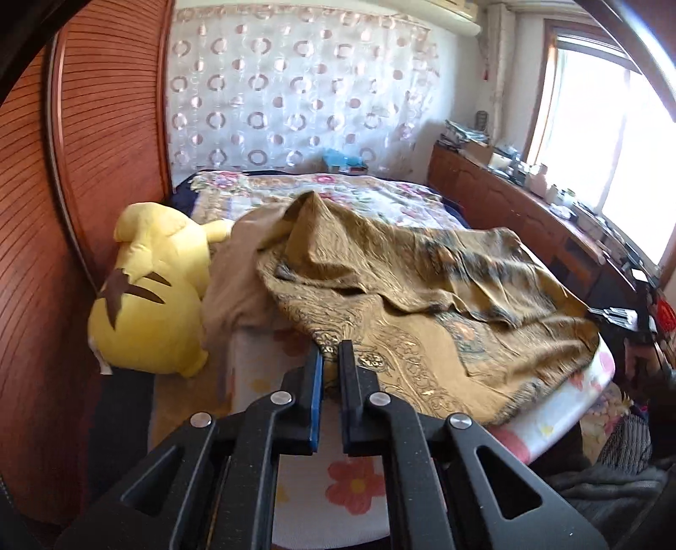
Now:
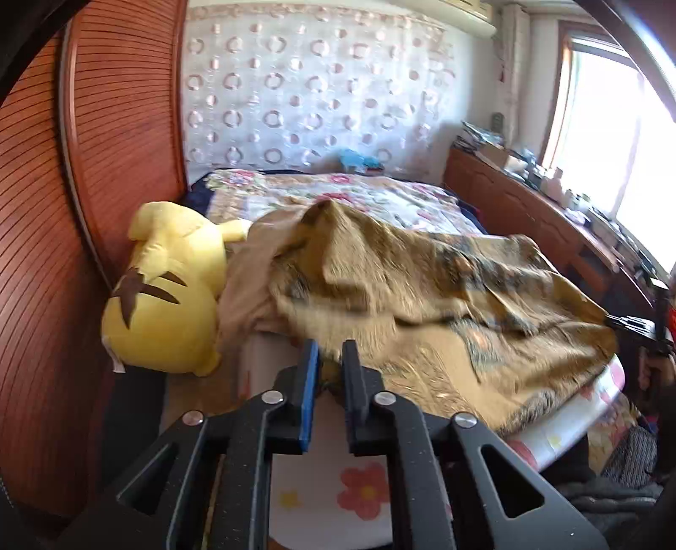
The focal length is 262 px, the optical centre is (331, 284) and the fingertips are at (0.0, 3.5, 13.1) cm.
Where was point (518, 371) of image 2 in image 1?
[504, 363]
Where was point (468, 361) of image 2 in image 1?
[454, 353]
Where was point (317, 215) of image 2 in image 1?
[300, 206]
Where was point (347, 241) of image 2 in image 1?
[330, 228]
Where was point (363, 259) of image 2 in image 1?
[347, 248]
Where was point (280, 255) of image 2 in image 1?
[264, 248]
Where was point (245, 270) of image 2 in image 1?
[228, 267]
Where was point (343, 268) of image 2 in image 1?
[328, 253]
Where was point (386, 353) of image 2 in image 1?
[373, 344]
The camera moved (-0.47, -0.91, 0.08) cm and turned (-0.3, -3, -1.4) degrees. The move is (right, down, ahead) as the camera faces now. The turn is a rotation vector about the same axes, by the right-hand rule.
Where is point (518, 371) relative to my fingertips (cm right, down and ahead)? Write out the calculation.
Match in image 1: (504, 363)
Lens distortion: too large to triangulate
Depth ≈ 24.5 cm
Right of the camera ≈ 22.6 cm
Down from the camera ≈ 10.5 cm
From the fingertips = (right, down, depth) - fingertips = (22.6, 10.5, 24.5) - (0.0, 3.5, 13.1) = (22.6, 7.0, 11.4) cm
Between the fingers? no
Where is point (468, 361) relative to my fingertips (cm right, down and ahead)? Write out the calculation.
Match in image 1: (454, 353)
Lens distortion: too large to triangulate
Depth ≈ 25.2 cm
Right of the camera ≈ 15.1 cm
Down from the camera ≈ 8.5 cm
From the fingertips = (right, down, depth) - fingertips = (15.1, 8.5, 25.2) - (0.0, 3.5, 13.1) = (15.1, 5.0, 12.1) cm
Between the fingers? no
